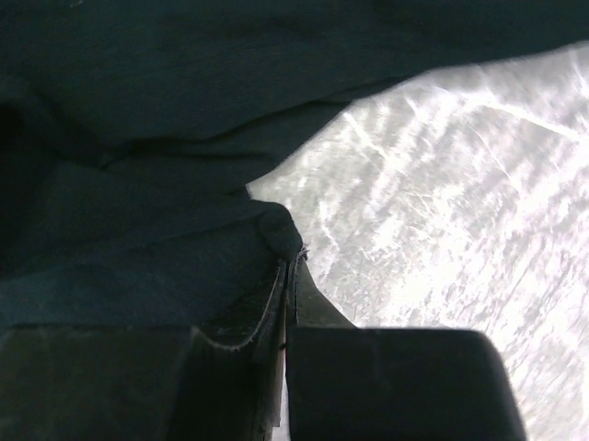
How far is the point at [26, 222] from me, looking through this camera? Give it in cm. 12.8
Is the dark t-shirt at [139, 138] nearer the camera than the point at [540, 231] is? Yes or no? yes
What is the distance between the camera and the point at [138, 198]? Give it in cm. 13.6
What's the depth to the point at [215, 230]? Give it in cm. 15.1
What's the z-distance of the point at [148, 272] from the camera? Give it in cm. 14.6
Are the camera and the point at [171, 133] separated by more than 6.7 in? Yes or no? no
